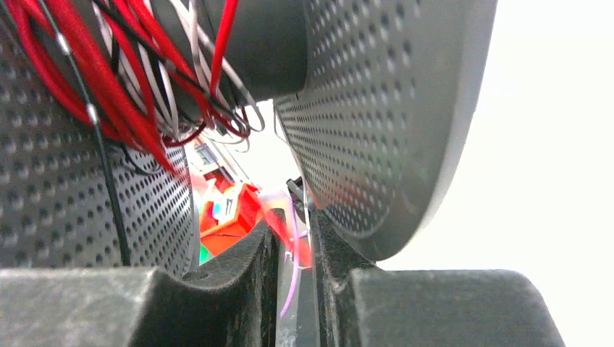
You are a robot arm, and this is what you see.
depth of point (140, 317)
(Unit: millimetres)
33
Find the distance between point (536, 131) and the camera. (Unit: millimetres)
536
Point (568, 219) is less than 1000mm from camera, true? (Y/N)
Y
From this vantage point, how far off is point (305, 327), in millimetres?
456
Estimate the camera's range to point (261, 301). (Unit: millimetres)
86
